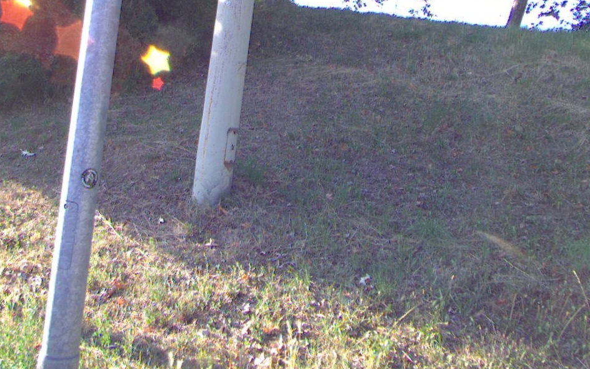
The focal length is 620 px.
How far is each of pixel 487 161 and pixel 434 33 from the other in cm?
544

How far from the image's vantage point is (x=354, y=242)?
5.15 m

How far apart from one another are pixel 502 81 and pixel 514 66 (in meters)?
0.75

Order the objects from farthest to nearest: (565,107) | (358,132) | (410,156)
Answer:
(565,107), (358,132), (410,156)

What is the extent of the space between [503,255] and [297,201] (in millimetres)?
1823

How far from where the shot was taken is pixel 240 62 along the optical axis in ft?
18.3

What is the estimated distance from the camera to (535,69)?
9715mm

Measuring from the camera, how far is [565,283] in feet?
15.0

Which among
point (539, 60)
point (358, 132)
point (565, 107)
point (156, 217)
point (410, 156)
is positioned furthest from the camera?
point (539, 60)

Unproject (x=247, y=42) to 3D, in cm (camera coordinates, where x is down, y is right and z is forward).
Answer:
(-126, -43, 560)

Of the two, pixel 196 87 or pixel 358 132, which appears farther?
pixel 196 87

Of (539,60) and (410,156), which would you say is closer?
(410,156)

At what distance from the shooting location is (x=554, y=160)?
7.06 metres

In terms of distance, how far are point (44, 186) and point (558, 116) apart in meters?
6.13

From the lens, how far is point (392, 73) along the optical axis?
9.88 m

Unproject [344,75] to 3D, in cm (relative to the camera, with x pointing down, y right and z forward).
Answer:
(-164, 77, 964)

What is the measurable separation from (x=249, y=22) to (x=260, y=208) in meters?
1.65

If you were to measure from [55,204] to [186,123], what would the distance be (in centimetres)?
225

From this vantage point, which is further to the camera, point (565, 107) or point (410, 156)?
point (565, 107)

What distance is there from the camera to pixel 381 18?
1307 cm

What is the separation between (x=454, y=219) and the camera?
568cm

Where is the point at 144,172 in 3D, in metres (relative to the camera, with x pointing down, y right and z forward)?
(-0.11, -1.56, 6.30)

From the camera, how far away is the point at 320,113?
825 centimetres
